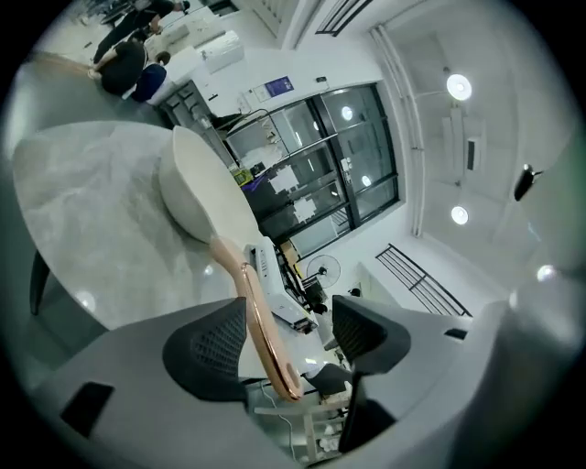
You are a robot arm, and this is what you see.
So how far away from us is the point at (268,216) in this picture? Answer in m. Around 3.06 metres.
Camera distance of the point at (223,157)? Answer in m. Estimated at 1.73 metres.
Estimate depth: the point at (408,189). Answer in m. Approximately 3.37 metres.
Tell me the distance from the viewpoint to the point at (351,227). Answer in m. It's 3.92 metres away.
